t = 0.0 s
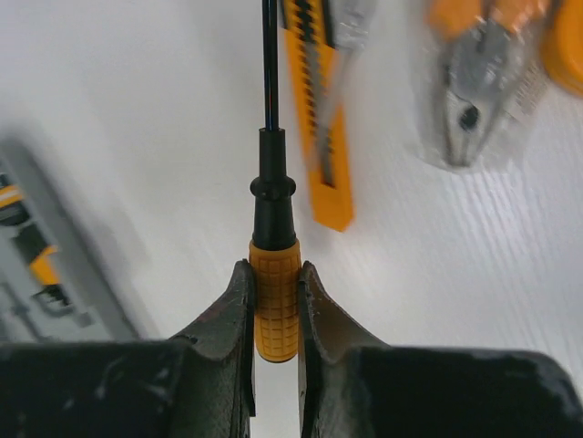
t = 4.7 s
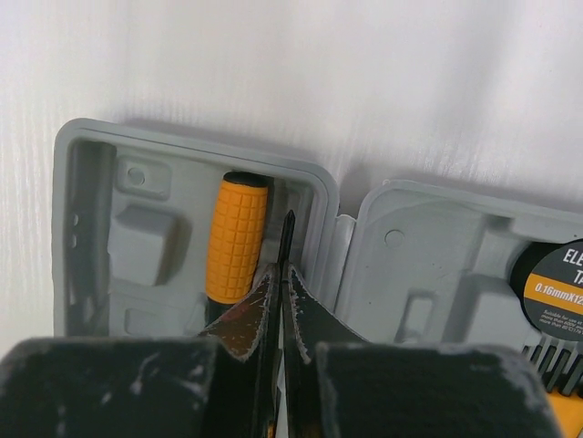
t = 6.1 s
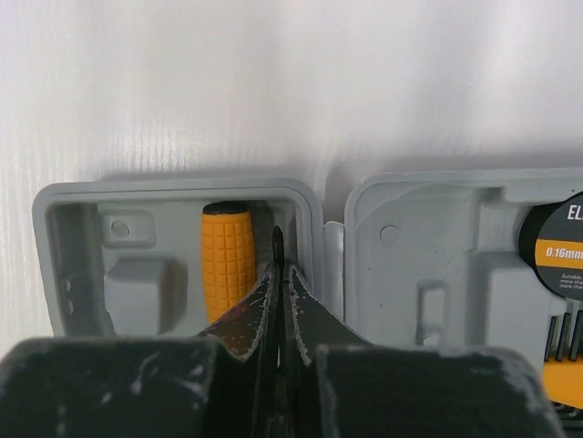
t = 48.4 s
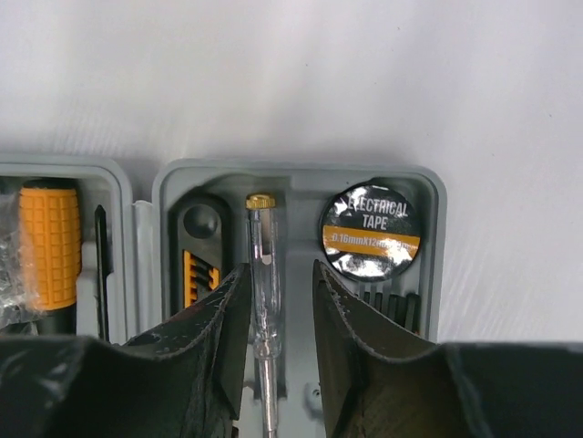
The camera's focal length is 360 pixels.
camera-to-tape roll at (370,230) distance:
15.6 centimetres
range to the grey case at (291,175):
15.2 centimetres
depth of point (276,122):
16.5 centimetres
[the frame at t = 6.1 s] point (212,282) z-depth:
14.8 centimetres
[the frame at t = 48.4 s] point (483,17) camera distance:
16.1 centimetres
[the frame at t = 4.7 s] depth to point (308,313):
9.2 centimetres
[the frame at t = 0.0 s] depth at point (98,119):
22.3 centimetres
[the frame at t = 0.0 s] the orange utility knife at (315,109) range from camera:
18.6 centimetres
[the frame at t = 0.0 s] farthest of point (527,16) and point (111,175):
point (111,175)
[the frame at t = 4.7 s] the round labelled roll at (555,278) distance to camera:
14.9 centimetres
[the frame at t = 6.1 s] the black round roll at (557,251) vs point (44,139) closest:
the black round roll at (557,251)
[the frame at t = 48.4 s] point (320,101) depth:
16.5 centimetres
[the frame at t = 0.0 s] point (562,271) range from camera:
19.4 centimetres
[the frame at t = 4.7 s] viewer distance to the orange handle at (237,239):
15.5 centimetres
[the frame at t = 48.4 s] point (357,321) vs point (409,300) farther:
point (409,300)
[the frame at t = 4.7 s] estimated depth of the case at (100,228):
18.0 centimetres
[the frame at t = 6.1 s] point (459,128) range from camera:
14.7 centimetres
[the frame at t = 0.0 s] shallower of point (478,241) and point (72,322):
point (478,241)
